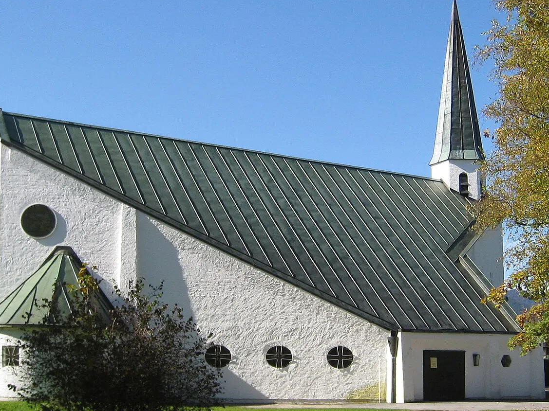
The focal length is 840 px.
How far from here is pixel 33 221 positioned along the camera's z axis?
2734cm

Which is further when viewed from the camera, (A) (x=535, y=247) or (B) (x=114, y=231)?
(B) (x=114, y=231)

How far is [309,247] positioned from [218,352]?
199 inches

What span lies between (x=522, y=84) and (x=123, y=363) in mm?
11622

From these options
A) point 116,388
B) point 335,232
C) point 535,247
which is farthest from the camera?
point 335,232

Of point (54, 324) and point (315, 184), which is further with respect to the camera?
point (315, 184)

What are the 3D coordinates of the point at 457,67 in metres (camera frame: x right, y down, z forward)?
(9.31, -7.02, 41.84)

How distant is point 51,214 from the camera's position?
1082 inches

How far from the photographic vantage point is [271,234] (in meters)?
29.4

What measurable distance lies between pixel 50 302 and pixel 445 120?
32.2m

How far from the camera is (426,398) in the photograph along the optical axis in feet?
92.7

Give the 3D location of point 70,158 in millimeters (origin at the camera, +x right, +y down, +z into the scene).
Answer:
(-6895, -1630, 29059)

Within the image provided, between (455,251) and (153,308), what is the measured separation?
23430 mm

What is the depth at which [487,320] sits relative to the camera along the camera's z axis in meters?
29.8

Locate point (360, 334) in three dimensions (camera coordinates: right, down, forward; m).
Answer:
(2.82, 4.19, 27.44)

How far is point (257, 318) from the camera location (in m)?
27.2

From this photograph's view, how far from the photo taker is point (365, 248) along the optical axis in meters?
30.9

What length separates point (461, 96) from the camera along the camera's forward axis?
4140 cm

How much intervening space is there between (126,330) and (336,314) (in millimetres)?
17110

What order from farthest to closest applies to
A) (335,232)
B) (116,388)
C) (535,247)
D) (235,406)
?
(335,232), (235,406), (535,247), (116,388)

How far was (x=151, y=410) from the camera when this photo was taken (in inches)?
410

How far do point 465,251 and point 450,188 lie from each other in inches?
263

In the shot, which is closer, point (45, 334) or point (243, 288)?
point (45, 334)
